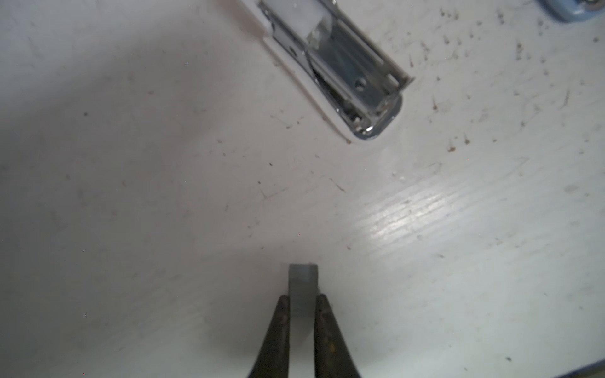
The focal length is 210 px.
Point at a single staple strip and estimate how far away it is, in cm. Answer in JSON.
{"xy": [302, 278], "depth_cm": 9.6}
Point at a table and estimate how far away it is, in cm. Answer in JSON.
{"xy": [131, 196], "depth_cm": 9.4}
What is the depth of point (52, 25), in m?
0.087
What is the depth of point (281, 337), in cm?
7.0
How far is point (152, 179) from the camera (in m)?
0.093
